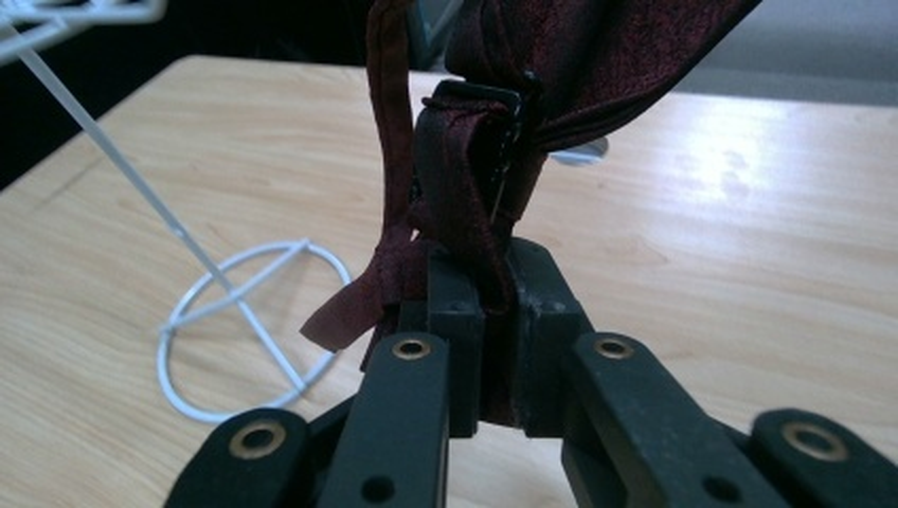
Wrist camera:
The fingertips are 154 millimetres off the tabletop.
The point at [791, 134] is 0 millimetres above the tabletop.
